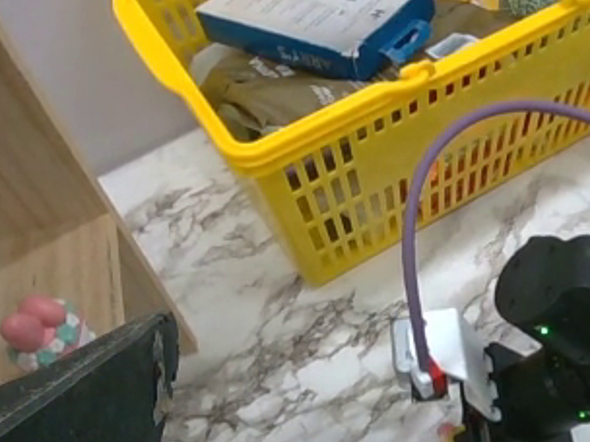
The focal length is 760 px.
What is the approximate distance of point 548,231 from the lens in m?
0.721

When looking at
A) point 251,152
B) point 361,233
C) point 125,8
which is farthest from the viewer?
point 361,233

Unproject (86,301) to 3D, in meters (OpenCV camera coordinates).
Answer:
(-0.130, 0.051, 0.506)

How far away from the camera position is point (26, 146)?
488mm

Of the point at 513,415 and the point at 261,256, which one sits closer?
the point at 513,415

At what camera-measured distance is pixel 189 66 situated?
805mm

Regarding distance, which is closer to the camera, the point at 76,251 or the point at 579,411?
the point at 579,411

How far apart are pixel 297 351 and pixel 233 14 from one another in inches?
12.13

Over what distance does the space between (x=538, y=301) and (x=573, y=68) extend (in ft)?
1.072

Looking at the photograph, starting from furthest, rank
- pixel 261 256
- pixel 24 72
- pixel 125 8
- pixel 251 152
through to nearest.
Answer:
pixel 261 256, pixel 125 8, pixel 251 152, pixel 24 72

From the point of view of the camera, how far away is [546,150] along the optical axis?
74.7cm

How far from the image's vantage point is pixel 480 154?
688mm

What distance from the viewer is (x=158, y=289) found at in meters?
0.631

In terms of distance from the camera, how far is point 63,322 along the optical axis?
0.437m

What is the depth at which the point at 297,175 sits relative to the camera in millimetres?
586

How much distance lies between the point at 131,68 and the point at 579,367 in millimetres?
566

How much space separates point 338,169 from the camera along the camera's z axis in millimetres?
593

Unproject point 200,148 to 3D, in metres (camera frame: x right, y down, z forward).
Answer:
(-0.101, -0.080, 0.869)

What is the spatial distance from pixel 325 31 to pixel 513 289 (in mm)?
305

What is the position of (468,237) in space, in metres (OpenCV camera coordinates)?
(0.171, 0.016, 0.734)

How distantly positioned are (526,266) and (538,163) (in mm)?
372

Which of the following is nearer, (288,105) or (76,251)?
(76,251)

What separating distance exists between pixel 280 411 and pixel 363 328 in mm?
106
